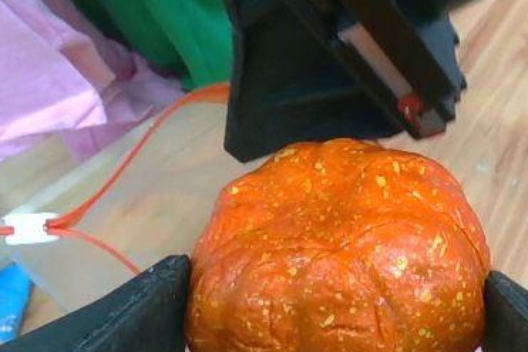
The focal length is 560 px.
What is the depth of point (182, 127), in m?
0.519
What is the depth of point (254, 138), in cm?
21.4
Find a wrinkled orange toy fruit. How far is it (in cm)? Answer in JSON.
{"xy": [340, 262], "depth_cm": 11.5}
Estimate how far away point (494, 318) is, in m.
0.130
